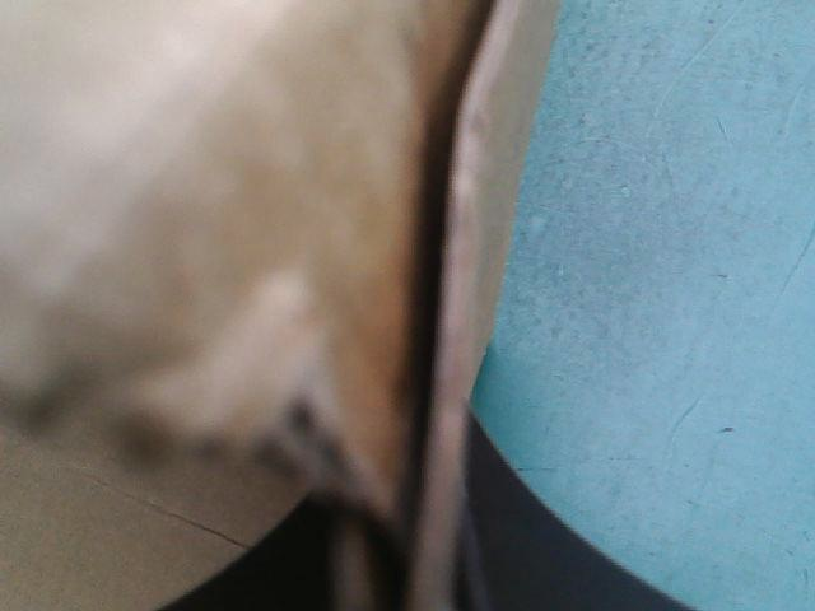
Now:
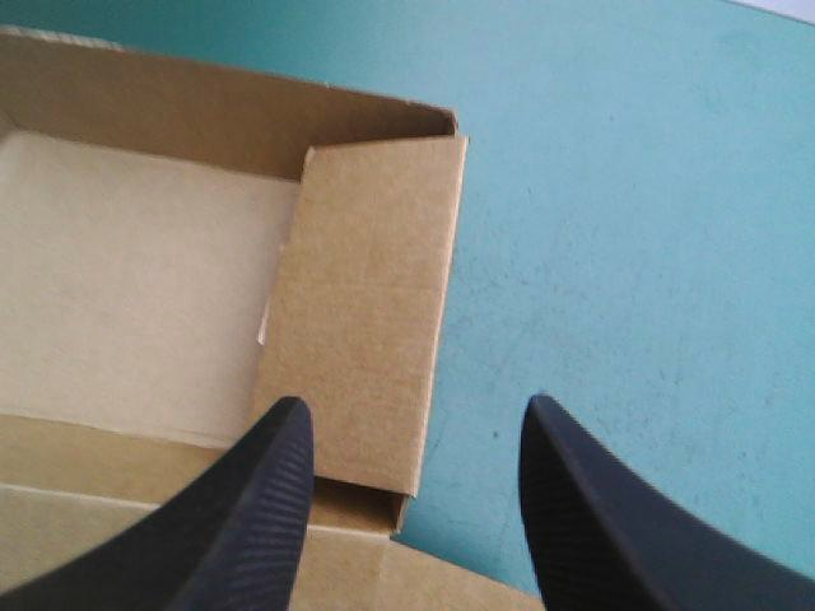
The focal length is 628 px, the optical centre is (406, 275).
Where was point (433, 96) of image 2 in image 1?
out of view
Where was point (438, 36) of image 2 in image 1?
out of view
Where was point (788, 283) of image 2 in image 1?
out of view
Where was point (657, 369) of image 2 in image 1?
out of view
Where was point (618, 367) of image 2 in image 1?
out of view
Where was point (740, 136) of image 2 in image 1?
out of view
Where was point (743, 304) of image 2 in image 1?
out of view
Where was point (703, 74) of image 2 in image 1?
out of view
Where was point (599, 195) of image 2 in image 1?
out of view
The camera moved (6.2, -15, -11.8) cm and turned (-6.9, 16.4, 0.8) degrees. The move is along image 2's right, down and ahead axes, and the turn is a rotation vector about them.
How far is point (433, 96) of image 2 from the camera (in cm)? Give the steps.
Same point in image 1: out of view, so can't triangulate
Depth: about 45.2 cm
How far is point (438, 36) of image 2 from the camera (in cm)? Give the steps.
Same point in image 1: out of view, so can't triangulate
Depth: about 46.7 cm
